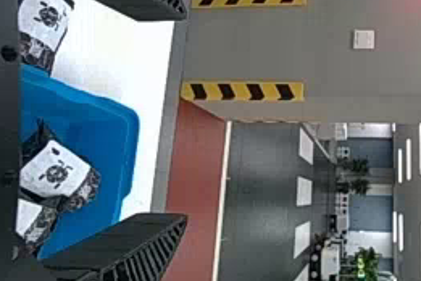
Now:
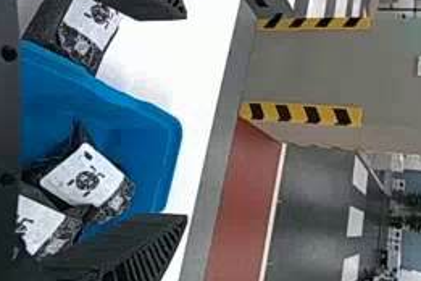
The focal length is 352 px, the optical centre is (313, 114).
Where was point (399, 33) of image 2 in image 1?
[335, 8]
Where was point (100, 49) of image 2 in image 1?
[52, 50]
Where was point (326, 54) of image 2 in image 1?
[265, 30]
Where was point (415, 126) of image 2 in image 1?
[354, 97]
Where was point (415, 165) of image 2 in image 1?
[357, 132]
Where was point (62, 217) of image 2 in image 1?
[39, 208]
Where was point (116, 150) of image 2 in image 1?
[77, 143]
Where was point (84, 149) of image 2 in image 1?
[51, 145]
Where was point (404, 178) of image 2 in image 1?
[348, 145]
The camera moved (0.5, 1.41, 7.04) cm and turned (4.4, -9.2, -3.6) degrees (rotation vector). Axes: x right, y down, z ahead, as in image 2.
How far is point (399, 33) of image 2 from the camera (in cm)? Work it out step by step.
Same point in image 1: (335, 8)
Lens distortion: small
With the camera's turn undone = (335, 8) rotated by (-4.4, 9.2, 3.6) degrees = (398, 38)
Disparity in y = 38 - 33 = 5 px, too small to triangulate
Depth by eye ≈ 215.8 cm
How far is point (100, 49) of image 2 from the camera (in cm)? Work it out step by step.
Same point in image 1: (52, 50)
Lens distortion: small
With the camera's turn undone = (52, 50) rotated by (-4.4, 9.2, 3.6) degrees = (136, 69)
Disparity in x = 136 - 100 = 36 px
Pixels from centre = 136 - 313 = -177 px
Depth = (focal length * move right - pixels from centre * move ahead) / disparity = (352 * 0.5 - (-177) * 7.04) / 36 = (176 - (-1246.08)) / 36 = 1422.08 / 36 = 39.5 cm
